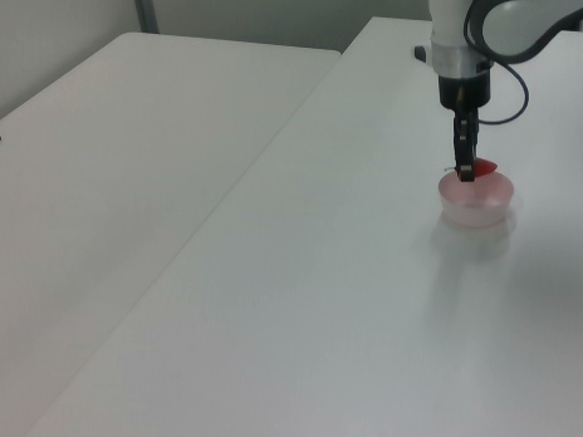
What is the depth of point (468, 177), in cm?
117.6
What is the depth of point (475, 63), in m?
1.06
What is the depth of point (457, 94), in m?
1.09
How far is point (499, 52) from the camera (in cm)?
94.3
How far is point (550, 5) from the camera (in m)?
0.90
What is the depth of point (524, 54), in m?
0.94
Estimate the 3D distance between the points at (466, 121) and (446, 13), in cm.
16.7
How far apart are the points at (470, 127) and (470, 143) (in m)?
0.03
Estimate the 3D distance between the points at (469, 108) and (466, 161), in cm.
8.1
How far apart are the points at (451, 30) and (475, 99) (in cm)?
11.1
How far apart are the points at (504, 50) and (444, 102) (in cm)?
19.0
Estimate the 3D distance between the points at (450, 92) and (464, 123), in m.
0.05
